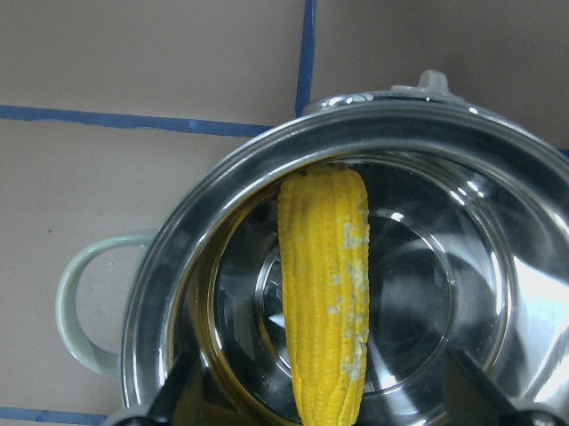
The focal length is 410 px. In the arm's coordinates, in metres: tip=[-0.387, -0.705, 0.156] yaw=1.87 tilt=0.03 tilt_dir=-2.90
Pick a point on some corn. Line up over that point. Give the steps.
Corn: at (323, 199)
Going straight down, the gripper lands at: (310, 312)
Offset right in the picture: about 0.007 m
Offset up in the picture: about 0.062 m
Picture right, in the arm's axes = (cos(yaw), sin(yaw)) = (cos(1.87), sin(1.87)) = (-0.295, 0.956)
Picture up, in the arm's axes = (-sin(yaw), cos(yaw)) = (-0.956, -0.295)
Move = offset right * picture right + offset up * picture up = 0.007 * (-0.295, 0.956) + 0.062 * (-0.956, -0.295) = (-0.061, -0.012) m
Target = tip + move = (-0.387, -0.705) + (-0.061, -0.012) = (-0.448, -0.717) m
Distance to move = sqrt((-0.061)^2 + (-0.012)^2) = 0.062 m
Already lined up (within 0.02 m)? 0.062 >= 0.02, so no
